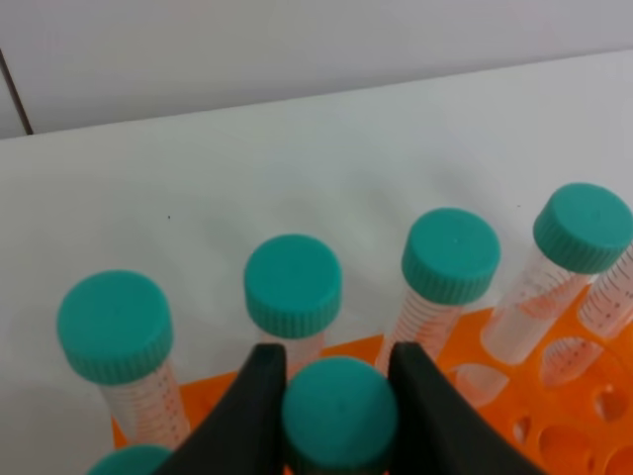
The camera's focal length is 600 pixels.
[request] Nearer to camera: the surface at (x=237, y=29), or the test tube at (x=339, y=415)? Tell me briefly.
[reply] The test tube at (x=339, y=415) is the nearer one.
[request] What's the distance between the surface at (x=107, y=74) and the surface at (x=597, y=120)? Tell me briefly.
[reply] 274 mm
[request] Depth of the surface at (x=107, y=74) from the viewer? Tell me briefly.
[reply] I'd estimate 319 mm.
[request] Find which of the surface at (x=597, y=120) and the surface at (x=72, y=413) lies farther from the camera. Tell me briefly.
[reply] That would be the surface at (x=597, y=120).
